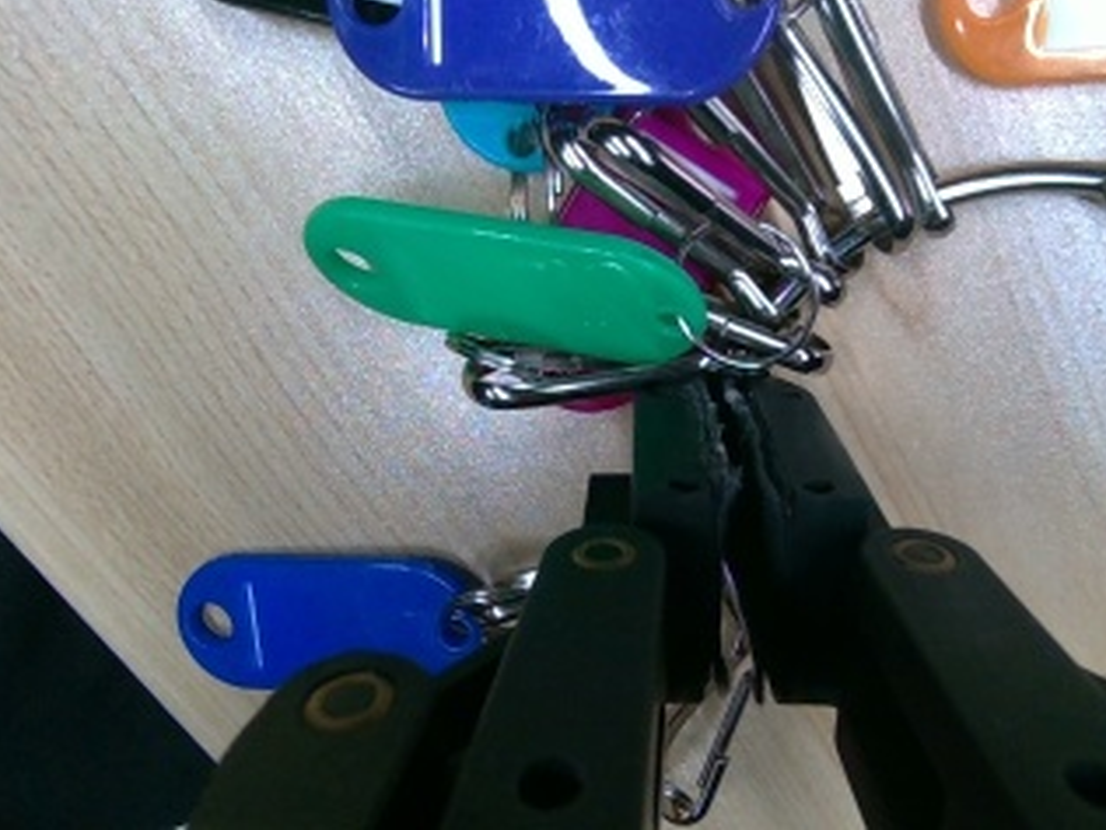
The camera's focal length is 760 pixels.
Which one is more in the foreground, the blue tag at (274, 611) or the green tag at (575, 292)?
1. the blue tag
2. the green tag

2

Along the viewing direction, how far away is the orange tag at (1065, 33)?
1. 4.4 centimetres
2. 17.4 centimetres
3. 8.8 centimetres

3

